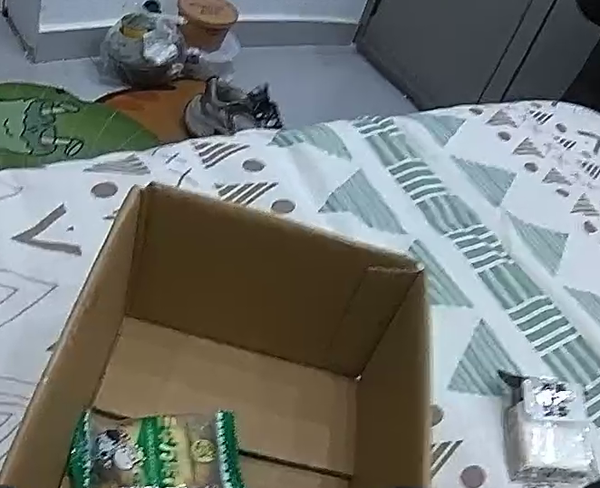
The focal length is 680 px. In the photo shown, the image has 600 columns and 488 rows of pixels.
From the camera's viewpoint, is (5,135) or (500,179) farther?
(5,135)

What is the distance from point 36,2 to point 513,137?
1.031 metres

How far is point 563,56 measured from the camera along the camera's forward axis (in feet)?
4.460

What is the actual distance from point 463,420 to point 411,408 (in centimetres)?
12.5

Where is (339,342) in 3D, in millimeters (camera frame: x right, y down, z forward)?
(22, 53, 368)

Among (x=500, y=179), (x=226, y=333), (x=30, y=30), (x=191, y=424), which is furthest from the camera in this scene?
(x=30, y=30)

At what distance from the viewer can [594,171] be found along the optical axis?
0.698 metres

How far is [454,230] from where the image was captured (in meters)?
0.540

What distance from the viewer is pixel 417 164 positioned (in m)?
0.585

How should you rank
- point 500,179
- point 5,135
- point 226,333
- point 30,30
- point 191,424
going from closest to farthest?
point 191,424 < point 226,333 < point 500,179 < point 5,135 < point 30,30

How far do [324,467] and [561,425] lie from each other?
0.545 feet

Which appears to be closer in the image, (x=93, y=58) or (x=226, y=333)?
(x=226, y=333)

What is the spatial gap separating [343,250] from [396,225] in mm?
194

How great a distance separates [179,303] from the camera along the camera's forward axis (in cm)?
36.3

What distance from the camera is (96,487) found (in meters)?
0.281

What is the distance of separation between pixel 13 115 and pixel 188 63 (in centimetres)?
37.9

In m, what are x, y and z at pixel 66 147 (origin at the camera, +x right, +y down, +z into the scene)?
(-0.407, -0.179, 1.140)

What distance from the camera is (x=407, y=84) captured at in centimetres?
173.4

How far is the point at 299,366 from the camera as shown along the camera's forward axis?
38.1 centimetres

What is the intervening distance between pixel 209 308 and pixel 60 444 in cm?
12.2

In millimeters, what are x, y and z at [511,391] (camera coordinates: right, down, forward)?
(139, 91, 415)

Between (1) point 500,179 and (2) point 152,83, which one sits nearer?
(1) point 500,179

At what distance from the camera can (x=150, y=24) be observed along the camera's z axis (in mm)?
1294
